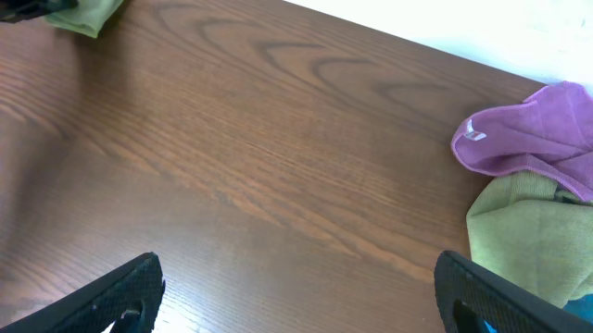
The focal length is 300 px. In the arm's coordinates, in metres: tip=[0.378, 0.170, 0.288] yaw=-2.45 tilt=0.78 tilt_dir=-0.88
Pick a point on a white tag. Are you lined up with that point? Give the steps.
White tag: at (473, 134)
Where the gripper would land if lowered vertically: (293, 275)
Error right in the image ≈ 0.246 m
Error up in the image ≈ 0.184 m
Image right, in the arm's axes = (cos(yaw), sin(yaw)) = (cos(-2.45), sin(-2.45)) = (-0.770, -0.638)
Image up, in the arm's axes = (-sin(yaw), cos(yaw)) = (0.638, -0.770)
Move = error right × image right + error up × image up = 0.246 × (-0.770, -0.638) + 0.184 × (0.638, -0.770) = (-0.072, -0.299) m
Target = tip + move = (0.378, 0.170) + (-0.072, -0.299) = (0.306, -0.129) m
Length of the move = √((-0.072)² + (-0.299)²) = 0.308 m
Lined up (within 0.02 m)? 0.308 ≥ 0.02, so no
